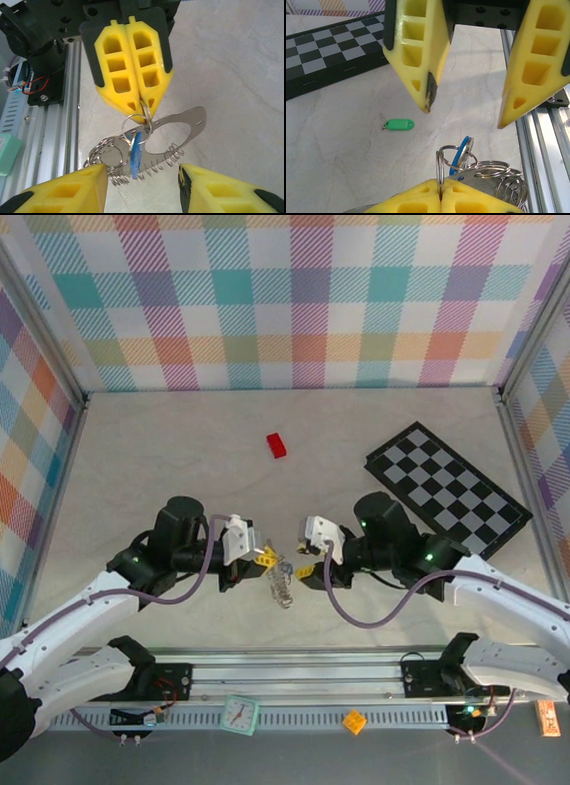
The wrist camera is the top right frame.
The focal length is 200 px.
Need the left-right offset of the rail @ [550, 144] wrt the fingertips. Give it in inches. My estimate is 6.9 in right.
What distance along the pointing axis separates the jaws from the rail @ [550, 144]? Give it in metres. 0.197 m from the fingertips.
